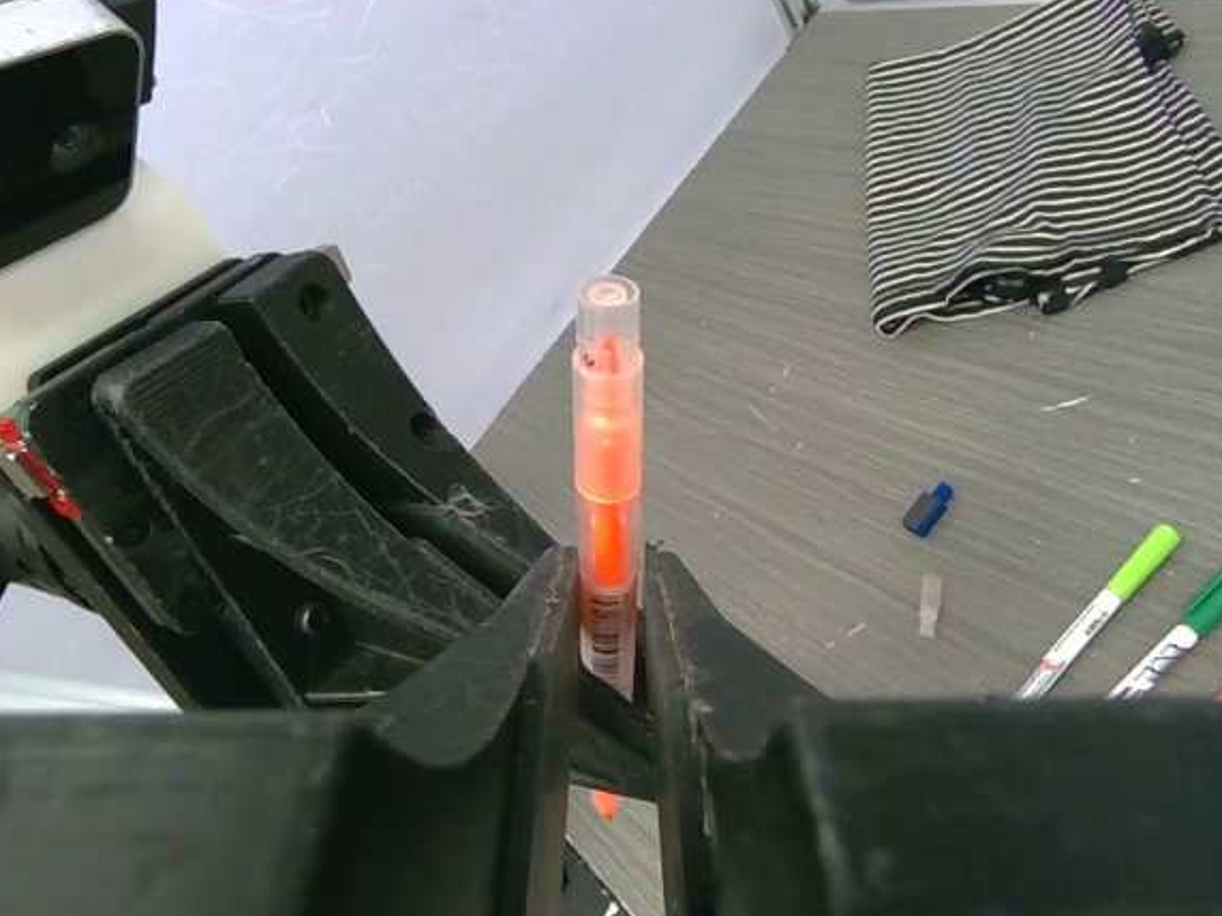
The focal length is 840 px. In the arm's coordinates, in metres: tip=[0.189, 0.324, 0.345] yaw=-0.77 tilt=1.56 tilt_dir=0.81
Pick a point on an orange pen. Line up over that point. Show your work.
Orange pen: at (608, 356)
Spot straight below the gripper: (1000, 909)
Gap right in the picture ≈ 0.026 m (measured parallel to the ground, though from here the point appears left of the landing spot)
Gap up in the picture ≈ 0.000 m
Picture right, in the arm's axes = (cos(yaw), sin(yaw)) = (cos(-0.77), sin(-0.77)) = (0.718, -0.696)
Picture up, in the arm's axes = (-sin(yaw), cos(yaw)) = (0.696, 0.718)
Move = gap right × picture right + gap up × picture up = 0.026 × (0.718, -0.696) + 0.000 × (0.696, 0.718) = (0.019, -0.018) m
Goal = tip + move = (0.189, 0.324) + (0.019, -0.018) = (0.208, 0.306) m
Length of the move = √(0.019² + (-0.018)²) = 0.026 m
Lined up before the move (within 0.02 m)? 0.026 ≥ 0.02, so no
